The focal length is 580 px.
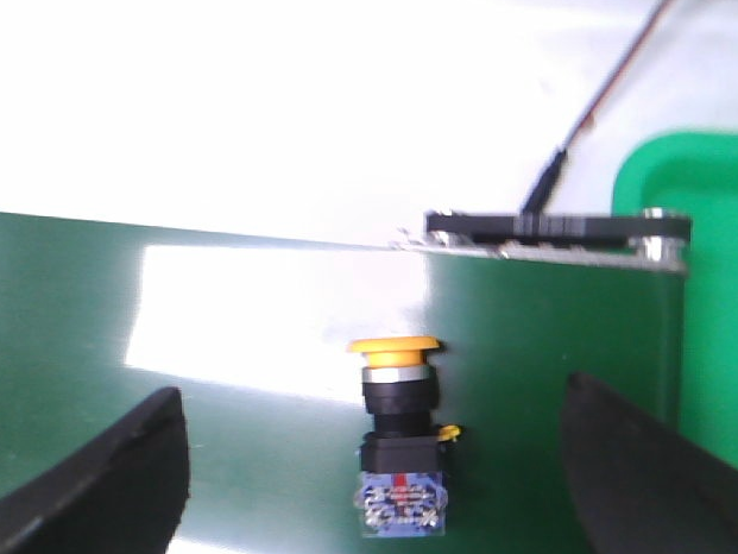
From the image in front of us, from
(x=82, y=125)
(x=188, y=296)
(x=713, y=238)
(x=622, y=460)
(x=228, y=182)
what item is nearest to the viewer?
(x=622, y=460)

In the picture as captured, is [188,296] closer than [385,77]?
Yes

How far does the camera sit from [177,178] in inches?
14.32

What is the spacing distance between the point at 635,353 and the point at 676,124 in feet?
0.496

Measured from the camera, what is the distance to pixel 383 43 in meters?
0.361

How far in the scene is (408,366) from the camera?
0.244 meters

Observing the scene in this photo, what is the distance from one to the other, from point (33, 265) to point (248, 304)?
114 mm

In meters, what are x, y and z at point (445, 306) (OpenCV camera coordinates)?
(0.034, 0.013, 0.262)

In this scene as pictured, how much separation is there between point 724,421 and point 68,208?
0.390 meters

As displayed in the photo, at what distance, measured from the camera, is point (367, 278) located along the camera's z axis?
0.883ft

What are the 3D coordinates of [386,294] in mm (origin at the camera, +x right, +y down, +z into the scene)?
(8, 8, 267)

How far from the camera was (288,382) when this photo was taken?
0.267 metres

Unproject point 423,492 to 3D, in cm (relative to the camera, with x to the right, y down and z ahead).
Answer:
(2.1, 8.3, 22.9)

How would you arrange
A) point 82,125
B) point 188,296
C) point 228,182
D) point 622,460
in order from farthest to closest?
point 82,125 > point 228,182 > point 188,296 > point 622,460

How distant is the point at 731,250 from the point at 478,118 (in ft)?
0.498

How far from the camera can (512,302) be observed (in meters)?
0.258

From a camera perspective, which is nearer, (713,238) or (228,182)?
(713,238)

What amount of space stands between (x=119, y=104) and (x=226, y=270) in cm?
17.7

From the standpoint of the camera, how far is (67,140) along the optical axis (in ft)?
1.251

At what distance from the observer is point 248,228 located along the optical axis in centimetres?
35.0

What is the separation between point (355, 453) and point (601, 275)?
5.18 inches

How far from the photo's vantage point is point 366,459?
0.775 feet

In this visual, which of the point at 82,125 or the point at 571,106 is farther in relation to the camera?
the point at 82,125
